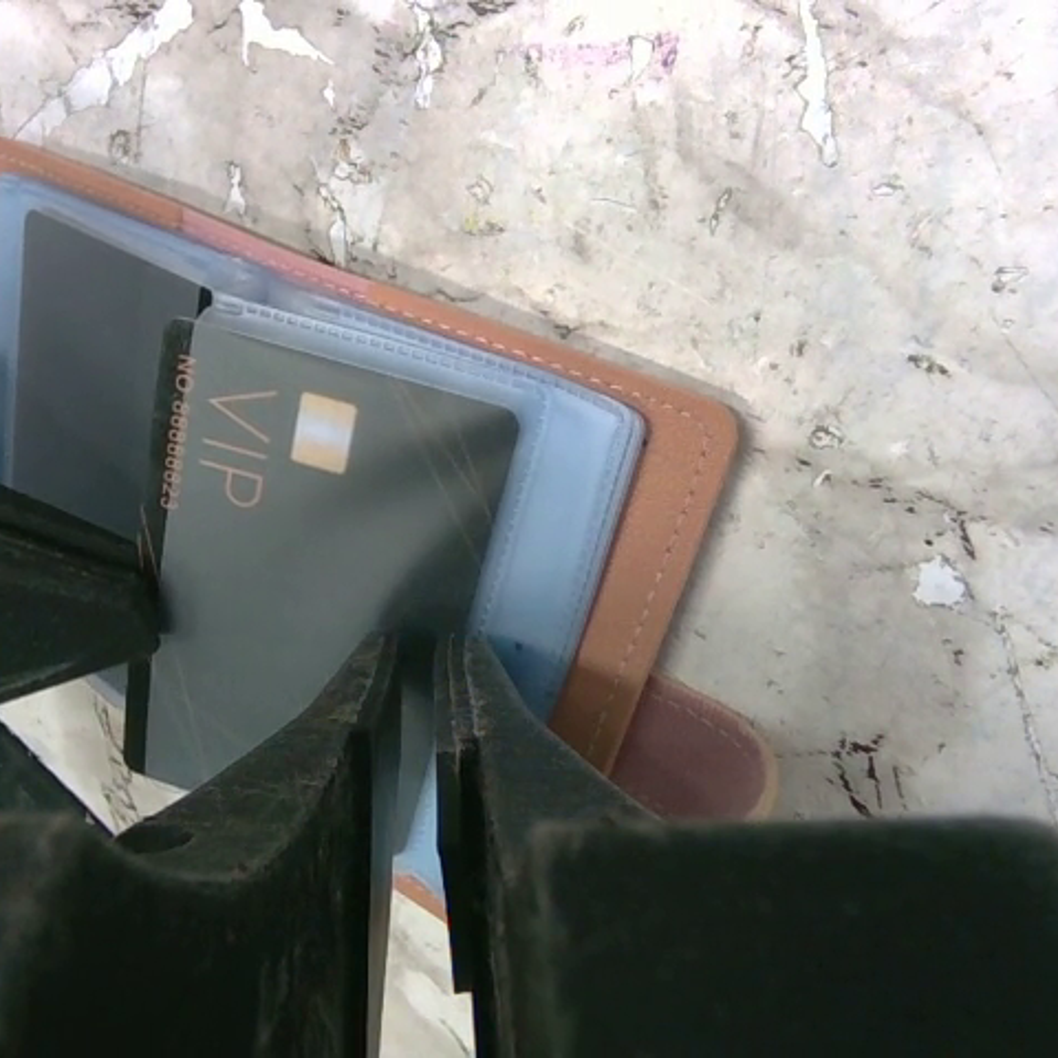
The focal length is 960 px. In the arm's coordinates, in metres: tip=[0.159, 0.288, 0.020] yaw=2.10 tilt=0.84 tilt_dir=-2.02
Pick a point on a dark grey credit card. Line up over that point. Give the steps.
Dark grey credit card: pixel (333, 468)
Where the gripper would land: (462, 633)
Error right in the picture: about -0.014 m
Error up in the picture: about 0.028 m
Picture right, in the arm's axes = (cos(yaw), sin(yaw)) = (cos(2.10), sin(2.10)) = (-0.505, 0.863)
Picture up, in the arm's axes = (-sin(yaw), cos(yaw)) = (-0.863, -0.505)
Move = error right * picture right + error up * picture up = -0.014 * (-0.505, 0.863) + 0.028 * (-0.863, -0.505) = (-0.017, -0.026) m
Goal = tip + move = (0.159, 0.288) + (-0.017, -0.026) = (0.142, 0.262) m
Distance to move = sqrt((-0.017)^2 + (-0.026)^2) = 0.031 m
Lined up already (within 0.02 m)? 0.031 >= 0.02, so no
